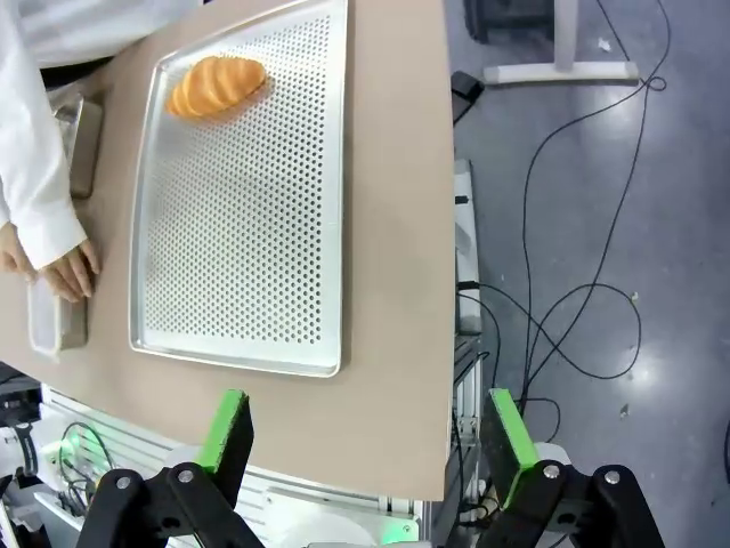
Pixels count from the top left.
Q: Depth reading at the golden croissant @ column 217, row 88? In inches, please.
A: 15.6
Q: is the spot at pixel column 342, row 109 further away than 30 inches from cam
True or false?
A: False
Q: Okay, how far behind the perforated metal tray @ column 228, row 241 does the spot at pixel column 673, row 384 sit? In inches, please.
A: 21.5
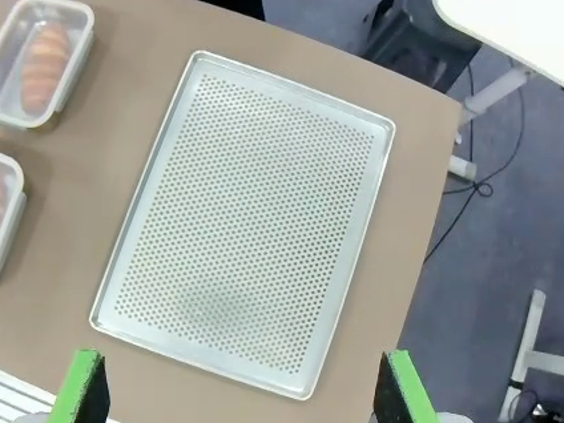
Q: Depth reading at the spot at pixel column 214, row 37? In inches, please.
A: 26.2
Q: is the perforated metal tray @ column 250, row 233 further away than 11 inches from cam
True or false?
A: True
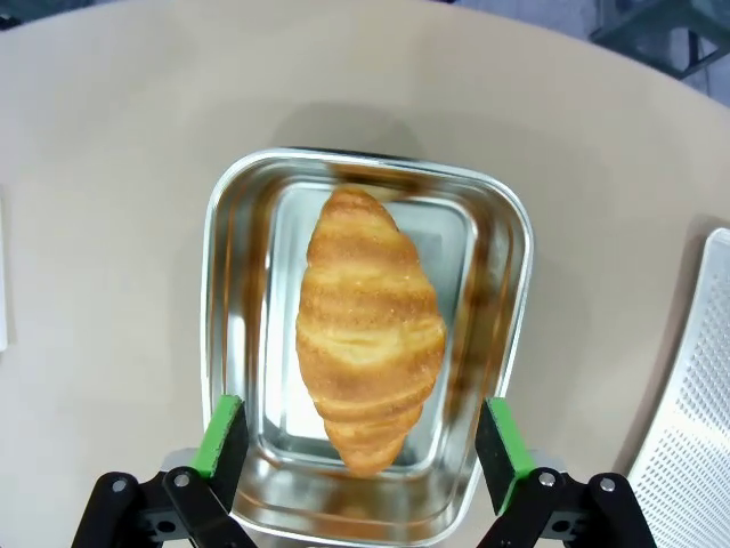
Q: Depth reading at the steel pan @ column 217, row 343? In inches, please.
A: 6.8
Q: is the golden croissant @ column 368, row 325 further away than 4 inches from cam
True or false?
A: True
